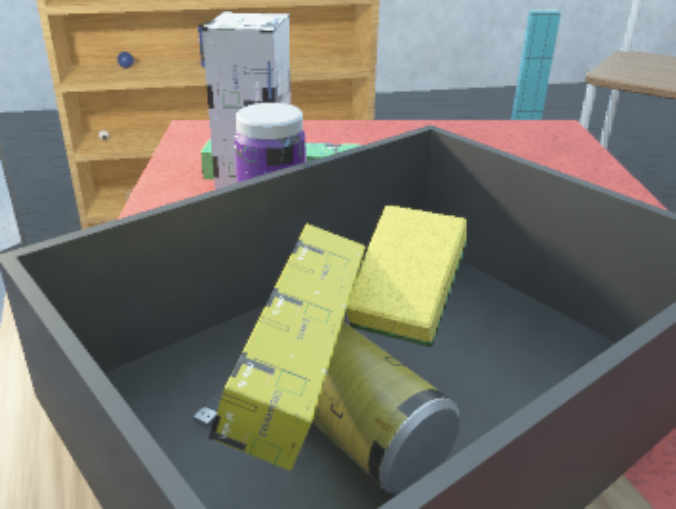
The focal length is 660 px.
* **d(the can located at (383, 414), the box located at (290, 351)) (centimeters):** 7.4
* **camera-to-box located at (290, 351) distance (centimeters):** 34.6
* **the can located at (383, 414) depth value (centimeters):** 38.1
* **the sponge located at (408, 275) z-depth (centimeters):** 44.5
